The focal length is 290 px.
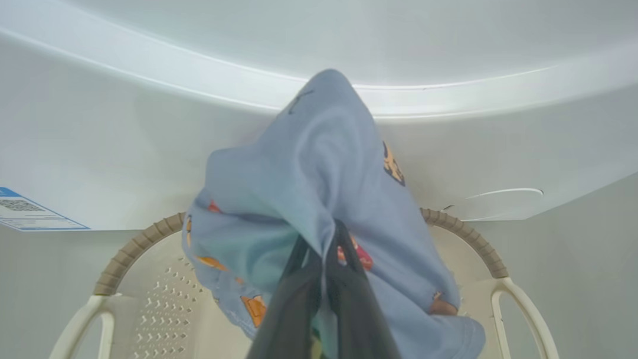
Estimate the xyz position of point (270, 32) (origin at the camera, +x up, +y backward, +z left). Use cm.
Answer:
(6.6, -12.9, 2.2)

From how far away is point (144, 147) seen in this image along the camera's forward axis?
16.9cm

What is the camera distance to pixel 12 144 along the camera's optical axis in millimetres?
153

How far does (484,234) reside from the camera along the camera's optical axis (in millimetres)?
384

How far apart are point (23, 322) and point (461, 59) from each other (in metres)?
0.459

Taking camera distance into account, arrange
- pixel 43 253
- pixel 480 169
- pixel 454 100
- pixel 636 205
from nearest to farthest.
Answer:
pixel 454 100
pixel 480 169
pixel 43 253
pixel 636 205

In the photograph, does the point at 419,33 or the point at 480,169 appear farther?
the point at 480,169

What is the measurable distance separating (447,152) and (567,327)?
340mm

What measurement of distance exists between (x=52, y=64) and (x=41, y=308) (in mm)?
320

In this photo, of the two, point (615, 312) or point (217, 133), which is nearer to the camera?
point (217, 133)

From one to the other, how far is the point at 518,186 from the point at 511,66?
16.4 centimetres

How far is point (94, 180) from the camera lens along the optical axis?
200 mm

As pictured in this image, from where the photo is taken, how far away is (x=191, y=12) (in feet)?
0.385

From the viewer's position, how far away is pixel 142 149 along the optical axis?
17.0 cm

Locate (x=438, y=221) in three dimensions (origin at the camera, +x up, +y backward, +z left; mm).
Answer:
(-35, -236, -98)

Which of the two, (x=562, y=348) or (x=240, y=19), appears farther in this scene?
(x=562, y=348)

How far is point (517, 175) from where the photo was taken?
24.5 centimetres

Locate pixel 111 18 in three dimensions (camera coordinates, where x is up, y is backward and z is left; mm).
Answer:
(65, -115, 84)

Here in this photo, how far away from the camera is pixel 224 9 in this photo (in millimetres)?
118

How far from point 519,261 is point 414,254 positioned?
36.2cm

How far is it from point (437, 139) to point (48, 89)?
0.661 ft

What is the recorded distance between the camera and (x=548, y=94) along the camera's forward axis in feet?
0.498

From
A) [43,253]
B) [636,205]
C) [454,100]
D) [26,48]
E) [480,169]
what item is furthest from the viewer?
[636,205]
